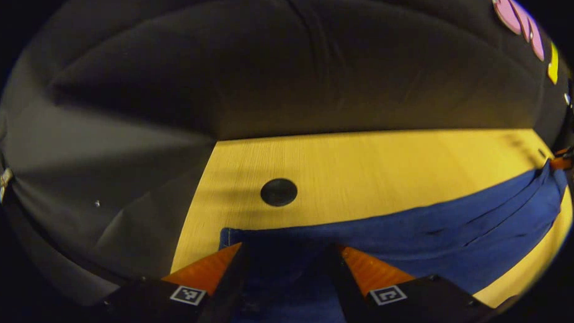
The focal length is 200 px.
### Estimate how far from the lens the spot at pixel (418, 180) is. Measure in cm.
Roughly 27.5 centimetres.

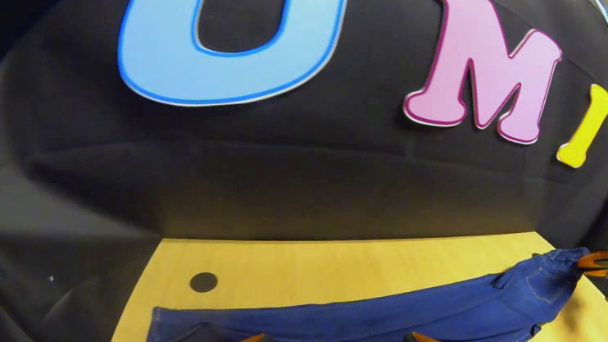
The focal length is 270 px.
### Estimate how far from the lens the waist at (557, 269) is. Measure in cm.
Roughly 39.3 centimetres.

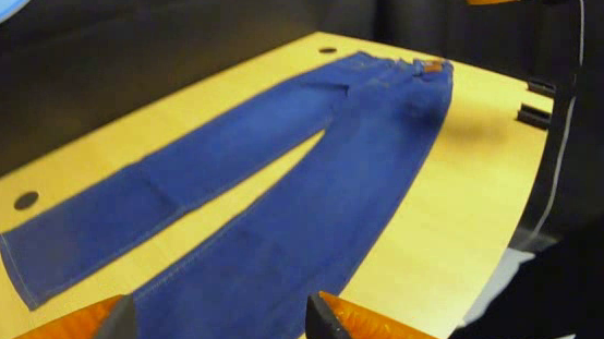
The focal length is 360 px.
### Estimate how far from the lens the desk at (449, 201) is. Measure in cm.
Roughly 44.9 centimetres.

